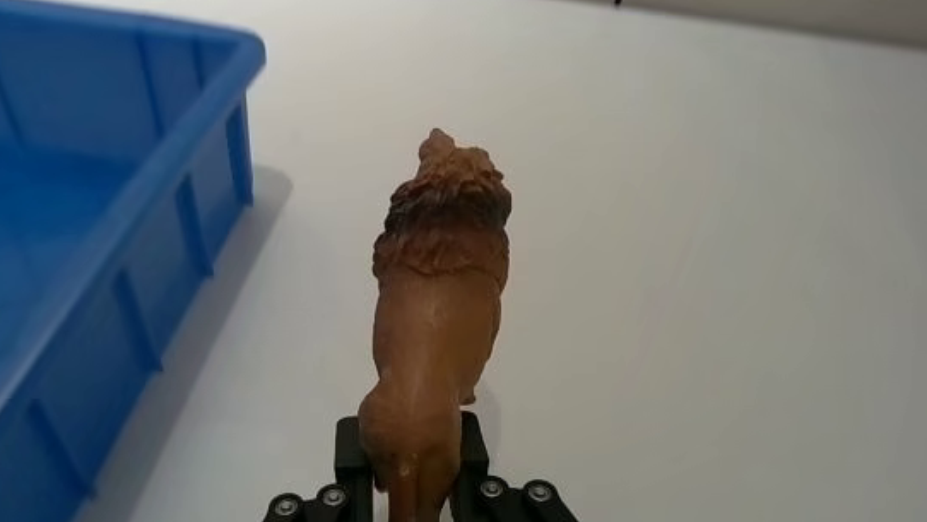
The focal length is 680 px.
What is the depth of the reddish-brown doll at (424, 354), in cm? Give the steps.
Actual size ≈ 2.6 cm
Endpoints: (374, 350), (486, 361)
Size in the image = sqrt((486 - 374)^2 + (361 - 350)^2) = 113 px
Distance from the camera = focal length * actual size / size in the image = 680 * 2.6 / 113 = 15.6 cm
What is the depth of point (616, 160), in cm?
34.8
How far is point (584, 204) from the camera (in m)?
0.322
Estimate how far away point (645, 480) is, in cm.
21.9
